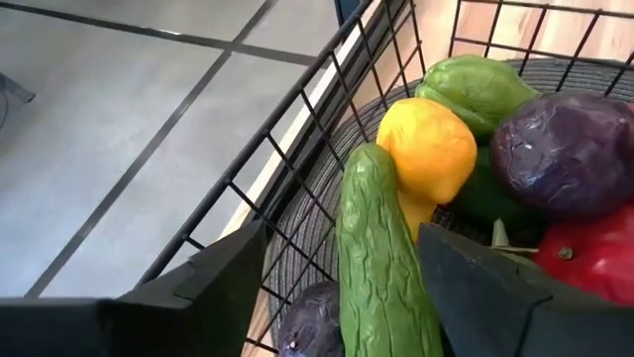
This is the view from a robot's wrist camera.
| side offset from the fingertips to the green pepper @ (472, 83) (inches; use signs: + is right) | +3.4 |
| remaining end effector advance to the green pepper @ (472, 83) (inches) | 4.4 |
| the cucumber @ (390, 327) L/R of the jaws | right |
| viewer distance to the cucumber @ (390, 327) (inches) | 4.9 |
